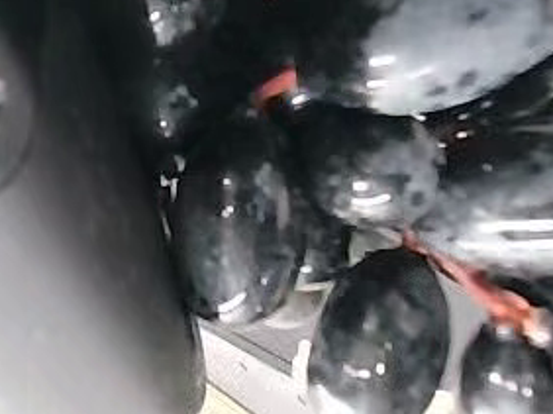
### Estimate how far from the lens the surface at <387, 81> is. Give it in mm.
It's about 74 mm away.

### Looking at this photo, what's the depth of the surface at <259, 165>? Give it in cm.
The camera is 8.6 cm from the surface at <259, 165>.

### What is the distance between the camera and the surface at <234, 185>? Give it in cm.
I'd estimate 8.6 cm.

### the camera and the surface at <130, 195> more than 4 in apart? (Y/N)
N

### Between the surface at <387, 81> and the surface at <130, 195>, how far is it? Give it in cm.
Just about 3.6 cm.

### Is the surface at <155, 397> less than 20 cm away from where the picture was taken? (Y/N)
Y

